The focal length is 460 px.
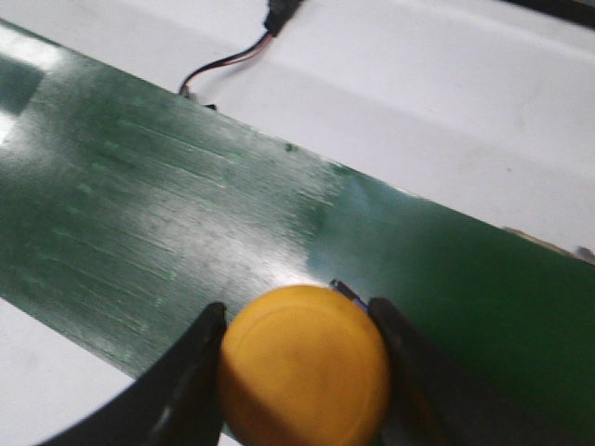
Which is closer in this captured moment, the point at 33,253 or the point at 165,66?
the point at 33,253

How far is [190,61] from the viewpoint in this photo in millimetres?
359

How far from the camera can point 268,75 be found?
0.346 m

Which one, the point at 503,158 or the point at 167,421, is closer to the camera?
the point at 167,421

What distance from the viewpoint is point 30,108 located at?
0.945 ft

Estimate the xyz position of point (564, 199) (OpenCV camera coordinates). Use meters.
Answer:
(0.171, -0.008, 0.292)

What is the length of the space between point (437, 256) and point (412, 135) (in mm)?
119

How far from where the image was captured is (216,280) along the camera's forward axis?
0.784 feet

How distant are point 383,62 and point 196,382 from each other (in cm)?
30.2

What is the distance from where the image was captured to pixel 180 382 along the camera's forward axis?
7.8cm

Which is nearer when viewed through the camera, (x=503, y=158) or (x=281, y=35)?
(x=503, y=158)

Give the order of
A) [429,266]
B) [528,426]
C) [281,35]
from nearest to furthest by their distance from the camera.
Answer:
[528,426], [429,266], [281,35]

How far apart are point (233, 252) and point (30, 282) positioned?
0.119 metres

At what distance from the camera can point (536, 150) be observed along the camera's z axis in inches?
11.88

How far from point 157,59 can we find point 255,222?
19.5cm

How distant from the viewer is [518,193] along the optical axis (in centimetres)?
29.7

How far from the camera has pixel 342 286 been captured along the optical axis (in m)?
0.228

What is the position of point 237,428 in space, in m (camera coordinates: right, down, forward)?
(-0.011, 0.042, 0.089)

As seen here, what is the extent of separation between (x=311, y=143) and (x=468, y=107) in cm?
11.0

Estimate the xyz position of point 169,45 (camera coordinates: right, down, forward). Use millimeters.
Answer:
(-99, -133, 367)

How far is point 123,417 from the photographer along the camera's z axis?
0.068m

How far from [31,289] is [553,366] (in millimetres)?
269

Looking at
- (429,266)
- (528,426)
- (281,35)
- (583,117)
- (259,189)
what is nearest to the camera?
(528,426)
